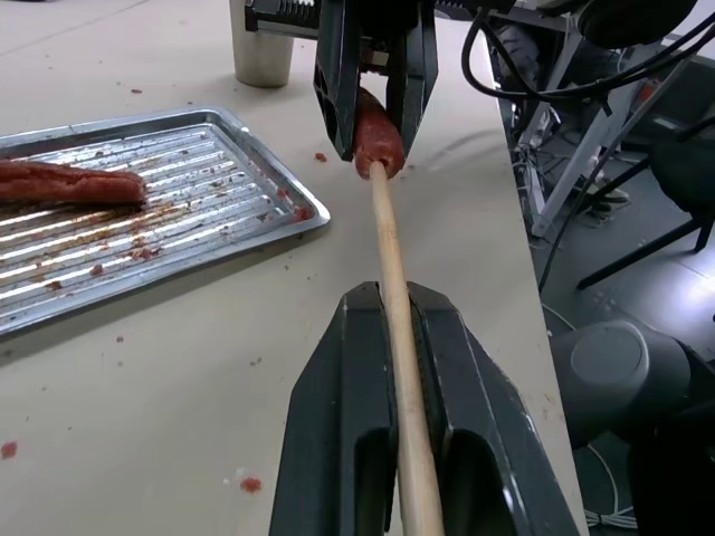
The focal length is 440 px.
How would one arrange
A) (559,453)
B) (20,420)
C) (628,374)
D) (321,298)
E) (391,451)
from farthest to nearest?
(628,374) > (321,298) > (559,453) > (20,420) > (391,451)

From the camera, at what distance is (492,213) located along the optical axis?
0.955 ft

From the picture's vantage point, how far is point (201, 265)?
0.675 ft

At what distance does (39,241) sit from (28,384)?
0.079m

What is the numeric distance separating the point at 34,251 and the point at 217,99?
0.672ft

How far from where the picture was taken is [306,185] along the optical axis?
27.7 centimetres

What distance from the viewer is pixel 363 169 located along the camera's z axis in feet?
0.453

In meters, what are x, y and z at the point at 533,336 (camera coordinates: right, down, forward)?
(0.087, 0.033, 0.217)

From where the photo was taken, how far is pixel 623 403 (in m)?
0.342

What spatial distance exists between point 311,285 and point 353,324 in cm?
14.0

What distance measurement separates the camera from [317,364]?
71mm

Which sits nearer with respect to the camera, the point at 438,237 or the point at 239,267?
the point at 239,267

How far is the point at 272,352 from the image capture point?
0.595 ft

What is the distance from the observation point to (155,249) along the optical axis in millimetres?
211

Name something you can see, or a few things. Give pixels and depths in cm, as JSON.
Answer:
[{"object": "wooden skewer", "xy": [390, 294], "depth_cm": 8.6}, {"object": "cup", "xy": [263, 48], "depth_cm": 35.8}]

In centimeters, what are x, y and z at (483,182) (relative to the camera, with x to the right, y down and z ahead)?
(9.3, -6.4, 32.2)

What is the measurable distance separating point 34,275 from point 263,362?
0.108 m

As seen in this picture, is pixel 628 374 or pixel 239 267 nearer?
pixel 239 267
